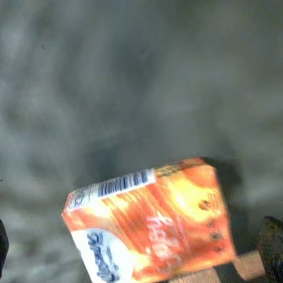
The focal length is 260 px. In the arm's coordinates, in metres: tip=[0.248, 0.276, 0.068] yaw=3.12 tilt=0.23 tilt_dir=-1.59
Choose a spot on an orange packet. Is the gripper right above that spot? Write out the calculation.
Orange packet: at (149, 224)
Spot straight below the gripper: (132, 212)
Error right in the picture ~ 0.008 m
Error up in the picture ~ -0.006 m
Picture right, in the arm's axes = (cos(yaw), sin(yaw)) = (cos(3.12), sin(3.12)) = (-1.000, 0.022)
Picture up, in the arm's axes = (-sin(yaw), cos(yaw)) = (-0.022, -1.000)
Move = error right * picture right + error up * picture up = 0.008 * (-1.000, 0.022) + (-0.006) * (-0.022, -1.000) = (-0.008, 0.006) m
Goal = tip + move = (0.248, 0.276) + (-0.008, 0.006) = (0.240, 0.282) m
Distance to move = sqrt((-0.008)**2 + 0.006**2) = 0.010 m
Lined up (within 0.02 m)? 0.010 < 0.02, so yes
